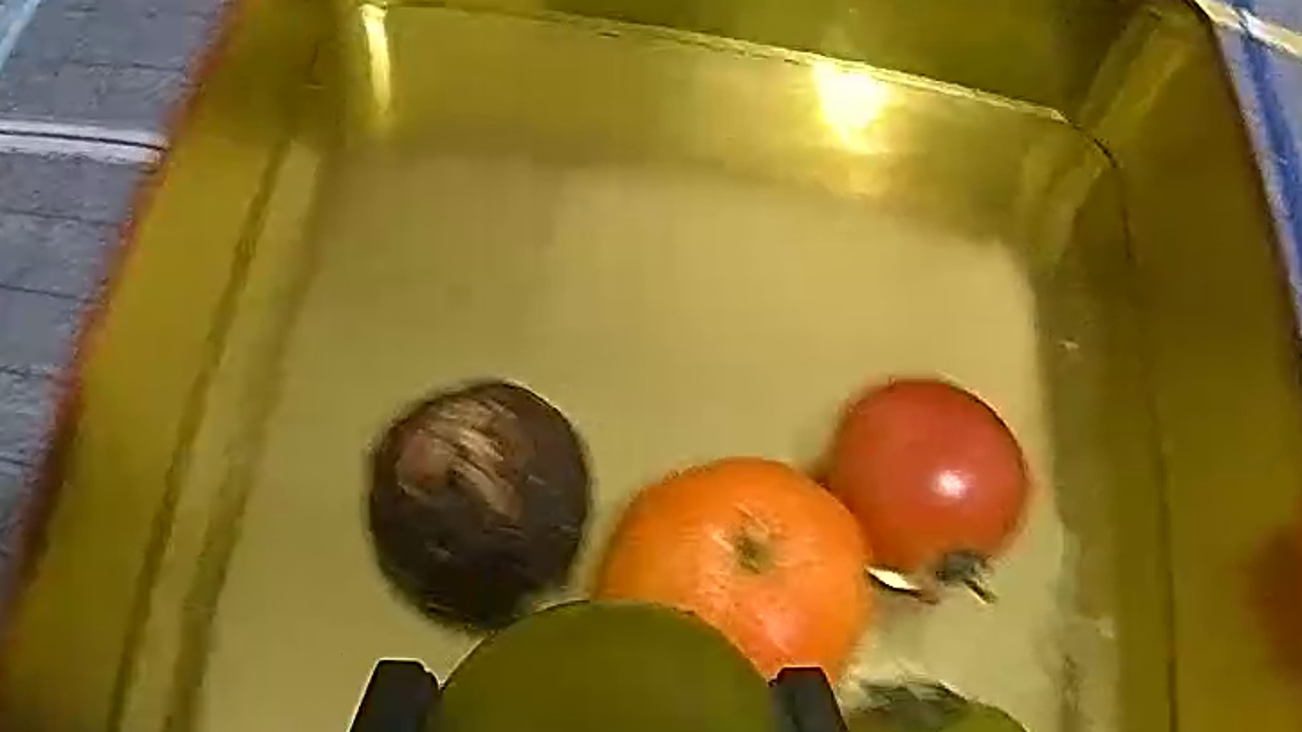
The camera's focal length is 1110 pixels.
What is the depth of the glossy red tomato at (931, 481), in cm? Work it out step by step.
True span ~ 3.2 cm
Endpoints: (873, 386), (982, 564)
Span in the image = sqrt((982 - 873)**2 + (564 - 386)**2) = 209 px
Distance = focal length * true span / span in the image = 1110 * 3.2 / 209 = 17.0 cm
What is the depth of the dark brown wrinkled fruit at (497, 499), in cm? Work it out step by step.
True span ~ 3.4 cm
Endpoints: (371, 542), (590, 469)
Span in the image = sqrt((590 - 371)**2 + (542 - 469)**2) = 231 px
Distance = focal length * true span / span in the image = 1110 * 3.4 / 231 = 16.3 cm
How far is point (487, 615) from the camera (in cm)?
16.7
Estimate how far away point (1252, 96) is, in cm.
24.5
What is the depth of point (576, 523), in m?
0.161
